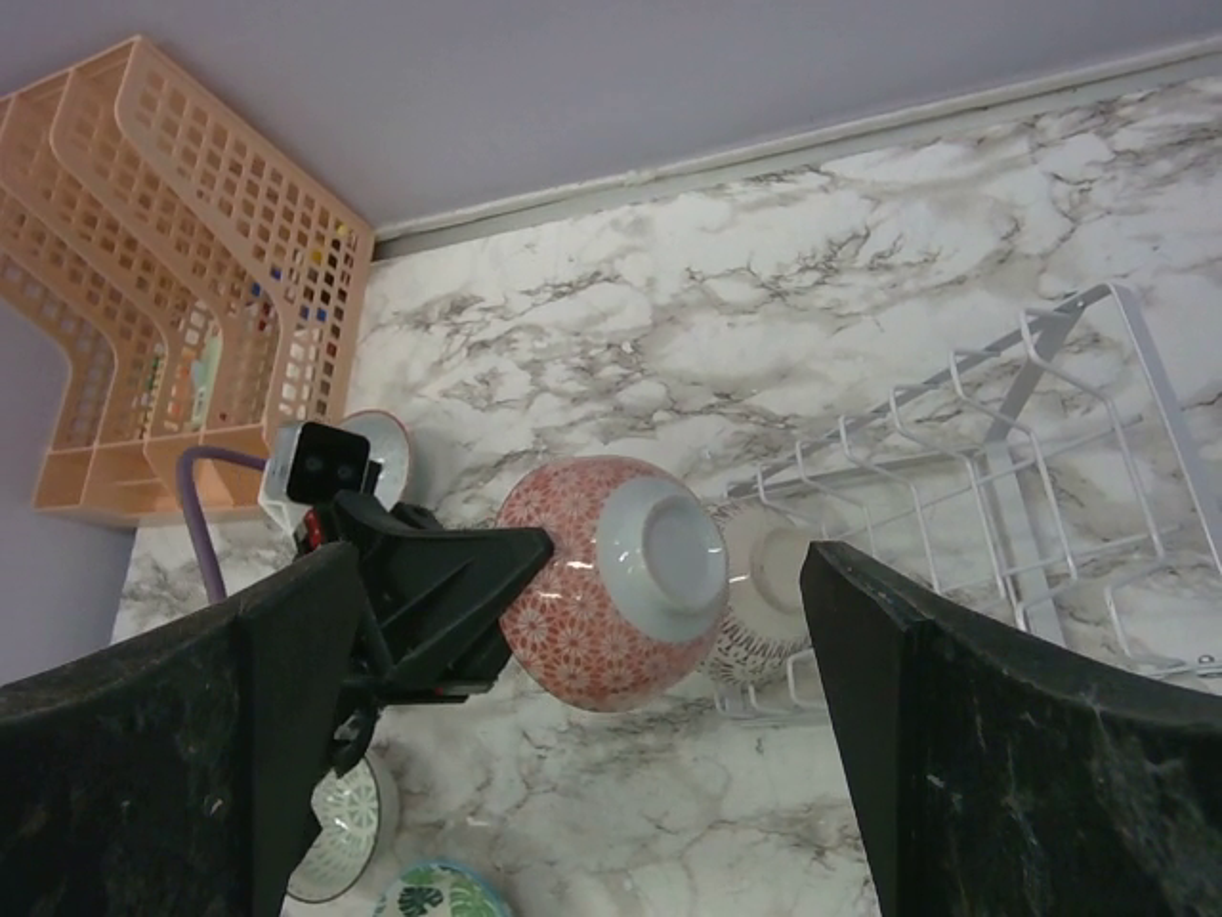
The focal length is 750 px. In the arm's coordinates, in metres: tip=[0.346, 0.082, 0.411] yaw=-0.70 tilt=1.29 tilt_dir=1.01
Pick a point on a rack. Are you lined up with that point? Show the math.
Rack: at (1033, 482)
Going straight down, the gripper lands at: (852, 692)
Offset right in the picture ≈ 0.128 m
Offset up in the picture ≈ 0.122 m
Picture right, in the arm's axes = (cos(yaw), sin(yaw)) = (cos(-0.70), sin(-0.70)) = (0.765, -0.644)
Picture up, in the arm's axes = (-sin(yaw), cos(yaw)) = (0.644, 0.765)
Move = offset right · picture right + offset up · picture up = 0.128 · (0.765, -0.644) + 0.122 · (0.644, 0.765) = (0.176, 0.011) m
New position = tip + move = (0.346, 0.082) + (0.176, 0.011) = (0.522, 0.093) m
Distance to move = √(0.176² + 0.011²) = 0.176 m
Lined up (within 0.02 m)? 0.176 ≥ 0.02, so no
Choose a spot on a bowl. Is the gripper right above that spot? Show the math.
Bowl: at (617, 619)
Going straight down, the gripper lands at: (852, 692)
Offset right in the picture ≈ -0.052 m
Offset up in the picture ≈ 0.012 m
Picture right, in the arm's axes = (cos(yaw), sin(yaw)) = (cos(-0.70), sin(-0.70)) = (0.765, -0.644)
Picture up, in the arm's axes = (-sin(yaw), cos(yaw)) = (0.644, 0.765)
Move = offset right · picture right + offset up · picture up = -0.052 · (0.765, -0.644) + 0.012 · (0.644, 0.765) = (-0.032, 0.043) m
New position = tip + move = (0.346, 0.082) + (-0.032, 0.043) = (0.314, 0.125) m
Distance to move = √((-0.032)² + 0.043²) = 0.054 m
Lined up (within 0.02 m)? 0.054 ≥ 0.02, so no
